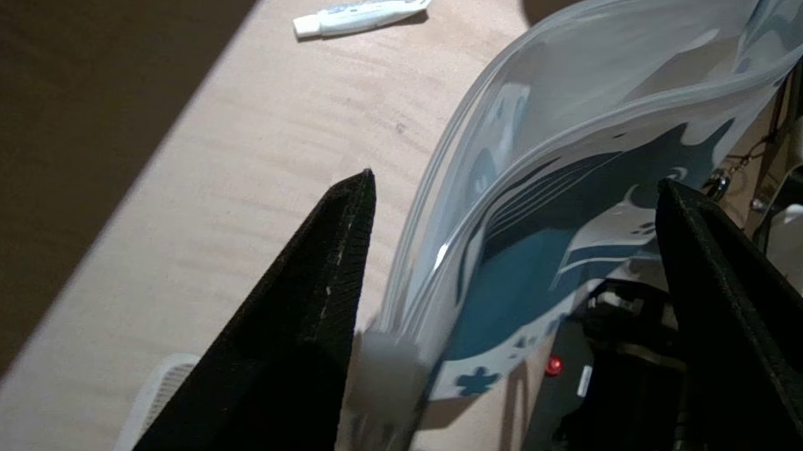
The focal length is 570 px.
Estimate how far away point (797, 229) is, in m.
0.402
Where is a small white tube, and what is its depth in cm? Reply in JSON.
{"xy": [360, 16], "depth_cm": 29.4}
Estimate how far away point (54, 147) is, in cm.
25.3
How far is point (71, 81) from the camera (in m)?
0.265
